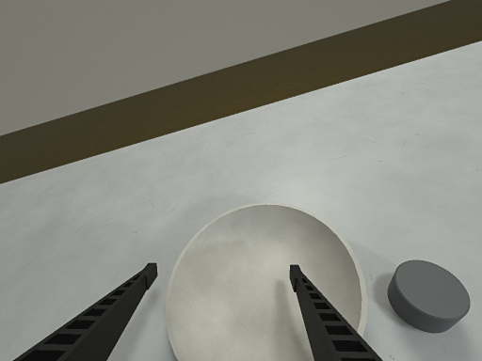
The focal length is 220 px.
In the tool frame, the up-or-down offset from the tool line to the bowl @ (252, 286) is 0.03 meters down.
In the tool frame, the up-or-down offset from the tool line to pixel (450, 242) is 0.01 meters up.
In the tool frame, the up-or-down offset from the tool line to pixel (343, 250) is 0.01 meters up.
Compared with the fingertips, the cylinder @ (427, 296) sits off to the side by 0.12 meters to the right.
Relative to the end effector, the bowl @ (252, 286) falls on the right.
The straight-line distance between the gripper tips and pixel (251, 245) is 0.06 meters.
